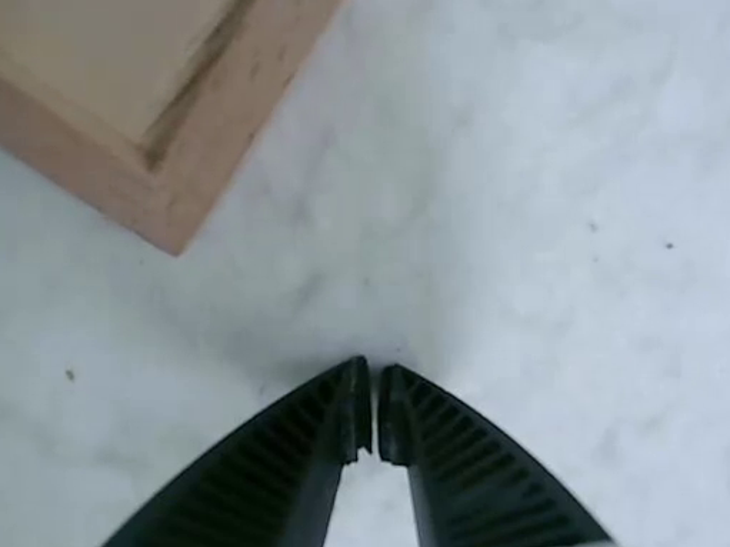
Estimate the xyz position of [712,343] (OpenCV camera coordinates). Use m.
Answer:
(0.062, 0.013, 0.113)

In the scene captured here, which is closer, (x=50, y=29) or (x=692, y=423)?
(x=50, y=29)

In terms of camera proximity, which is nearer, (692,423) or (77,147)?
(77,147)

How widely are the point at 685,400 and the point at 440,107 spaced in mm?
70

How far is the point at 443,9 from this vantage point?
3.81 inches

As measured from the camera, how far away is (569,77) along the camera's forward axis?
0.326ft

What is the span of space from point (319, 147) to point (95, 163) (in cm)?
3.3

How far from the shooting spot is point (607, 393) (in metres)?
0.12

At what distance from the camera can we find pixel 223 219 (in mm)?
108

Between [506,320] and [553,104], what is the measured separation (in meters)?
0.04

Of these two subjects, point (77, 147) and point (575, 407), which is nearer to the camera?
point (77, 147)

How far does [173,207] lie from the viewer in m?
0.10

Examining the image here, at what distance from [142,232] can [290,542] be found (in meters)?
0.05

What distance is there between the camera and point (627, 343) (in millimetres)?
114

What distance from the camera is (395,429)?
109 mm

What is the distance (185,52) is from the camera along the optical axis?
0.324ft

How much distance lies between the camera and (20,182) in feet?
0.35

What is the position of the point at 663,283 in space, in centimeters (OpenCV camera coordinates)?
(5.2, 0.2, 11.0)

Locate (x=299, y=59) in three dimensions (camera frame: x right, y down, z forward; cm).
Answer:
(-0.9, -3.0, 9.2)

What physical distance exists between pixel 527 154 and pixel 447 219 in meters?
0.02
